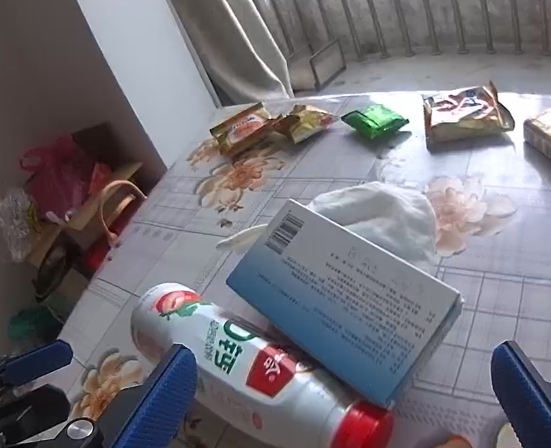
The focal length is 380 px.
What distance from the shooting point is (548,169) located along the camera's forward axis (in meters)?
0.284

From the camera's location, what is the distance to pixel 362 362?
17.9 centimetres

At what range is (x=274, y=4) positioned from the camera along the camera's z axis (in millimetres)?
2047

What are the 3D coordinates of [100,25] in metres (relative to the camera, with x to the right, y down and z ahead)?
(-0.504, -0.538, 0.872)

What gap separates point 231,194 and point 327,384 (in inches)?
12.36

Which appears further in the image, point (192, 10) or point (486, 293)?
point (192, 10)

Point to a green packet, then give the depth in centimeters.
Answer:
(374, 120), 42.2 centimeters

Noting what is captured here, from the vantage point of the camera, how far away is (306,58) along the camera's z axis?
1.998 metres

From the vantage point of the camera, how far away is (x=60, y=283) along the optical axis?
42.89 inches

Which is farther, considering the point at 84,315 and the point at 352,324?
the point at 84,315

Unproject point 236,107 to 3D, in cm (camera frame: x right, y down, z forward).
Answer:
(-8.2, -22.7, 72.8)

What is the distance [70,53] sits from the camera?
0.920 meters

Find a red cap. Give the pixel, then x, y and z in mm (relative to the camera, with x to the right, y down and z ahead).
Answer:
[362, 438], at (38, 102, 158)

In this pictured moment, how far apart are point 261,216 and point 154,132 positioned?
2.654 feet

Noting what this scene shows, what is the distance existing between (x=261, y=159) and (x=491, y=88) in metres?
0.303

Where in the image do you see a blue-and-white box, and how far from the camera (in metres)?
[349,298], 0.201 metres

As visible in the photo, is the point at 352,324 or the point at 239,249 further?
the point at 239,249

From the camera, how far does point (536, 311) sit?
20.1 cm

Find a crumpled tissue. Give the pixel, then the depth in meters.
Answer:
(386, 217), 0.266 meters

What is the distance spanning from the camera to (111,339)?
1.180 feet

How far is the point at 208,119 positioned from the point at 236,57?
23.6 centimetres
